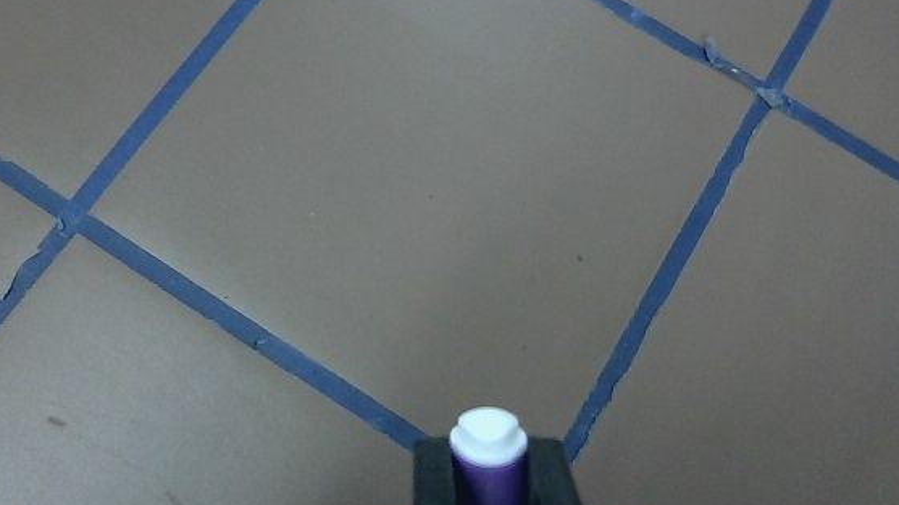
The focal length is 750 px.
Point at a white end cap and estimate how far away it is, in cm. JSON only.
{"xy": [486, 439], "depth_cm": 14.3}
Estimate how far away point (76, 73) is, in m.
0.36
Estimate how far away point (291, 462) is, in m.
0.32
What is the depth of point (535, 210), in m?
0.35
